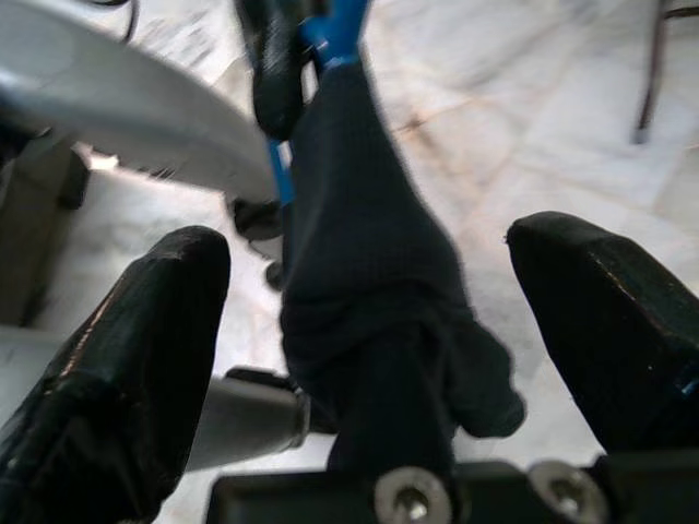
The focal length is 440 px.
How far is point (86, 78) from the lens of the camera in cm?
28.8

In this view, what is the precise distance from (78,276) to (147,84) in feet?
2.525

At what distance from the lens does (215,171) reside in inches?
15.51

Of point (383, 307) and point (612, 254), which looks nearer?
point (612, 254)

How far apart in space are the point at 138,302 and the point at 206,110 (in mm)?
327

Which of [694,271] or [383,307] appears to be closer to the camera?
[383,307]

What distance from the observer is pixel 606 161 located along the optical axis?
872mm

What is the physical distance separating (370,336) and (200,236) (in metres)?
0.058

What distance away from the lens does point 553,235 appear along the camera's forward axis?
0.086 m

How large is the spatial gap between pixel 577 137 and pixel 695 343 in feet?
3.189

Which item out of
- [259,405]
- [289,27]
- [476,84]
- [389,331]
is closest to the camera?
[389,331]

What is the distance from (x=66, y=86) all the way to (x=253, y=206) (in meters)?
0.223

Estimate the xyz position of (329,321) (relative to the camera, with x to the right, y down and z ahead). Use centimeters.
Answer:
(-0.6, 1.8, 12.5)

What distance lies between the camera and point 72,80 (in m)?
0.283

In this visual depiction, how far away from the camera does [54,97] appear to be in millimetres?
280

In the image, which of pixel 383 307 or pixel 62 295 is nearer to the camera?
pixel 383 307

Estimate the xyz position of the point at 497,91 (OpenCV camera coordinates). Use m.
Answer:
(0.325, -0.365, 0.962)

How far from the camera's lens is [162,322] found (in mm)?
65

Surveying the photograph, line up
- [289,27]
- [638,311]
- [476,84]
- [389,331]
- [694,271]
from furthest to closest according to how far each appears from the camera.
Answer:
[476,84], [694,271], [289,27], [389,331], [638,311]

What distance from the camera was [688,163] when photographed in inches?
33.36

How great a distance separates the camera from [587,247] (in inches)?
2.94

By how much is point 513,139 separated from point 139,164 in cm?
78.2

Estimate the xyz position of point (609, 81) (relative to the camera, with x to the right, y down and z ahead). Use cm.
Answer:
(54.8, -37.0, 92.1)
